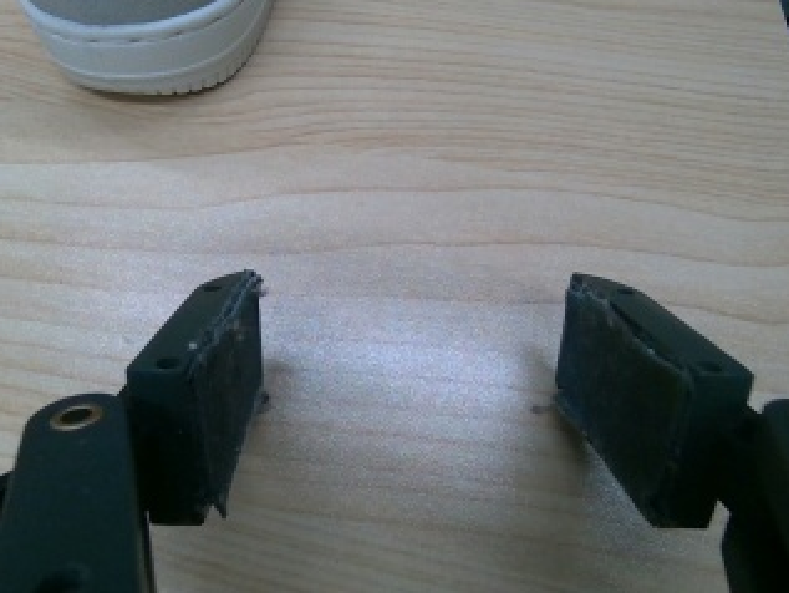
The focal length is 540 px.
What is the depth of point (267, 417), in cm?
10.4
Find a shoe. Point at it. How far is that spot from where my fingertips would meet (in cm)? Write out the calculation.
Where the fingertips would meet: at (410, 325), depth ≈ 11.2 cm
Shoe: at (133, 43), depth ≈ 12.7 cm
Forward = object depth - fingertip depth = 12.7 - 11.2 = 1.5 cm
Right of the fingertips ≈ -6.4 cm
Down from the fingertips ≈ -6.5 cm
Straight-line distance = √(forward² + right² + down²) = √(1.5² + (-6.4)² + (-6.5)²) = 9.2 cm
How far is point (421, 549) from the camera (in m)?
0.093
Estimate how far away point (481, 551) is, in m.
0.093
